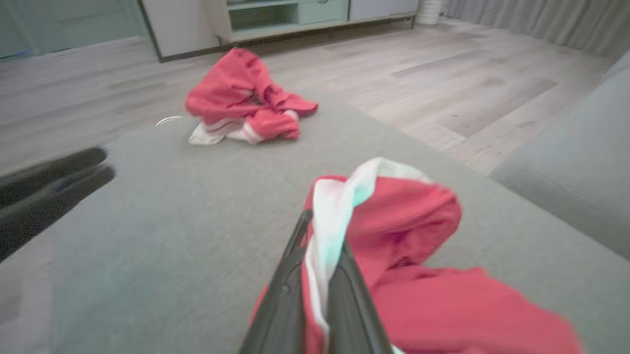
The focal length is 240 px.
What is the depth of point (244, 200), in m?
0.270
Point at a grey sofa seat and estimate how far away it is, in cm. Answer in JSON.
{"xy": [567, 171], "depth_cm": 37.1}
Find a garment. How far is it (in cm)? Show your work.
Location: (246, 108)
Edge pixels: (201, 81), (272, 137)
Size in pixels = √((272 − 201)² + (137 − 81)²) = 90 px
Actual size ≈ 12.8 cm
Depth = focal length × actual size / size in pixels = 240 × 12.8 / 90 = 34.1 cm
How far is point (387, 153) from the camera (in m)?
0.343
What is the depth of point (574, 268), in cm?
21.2
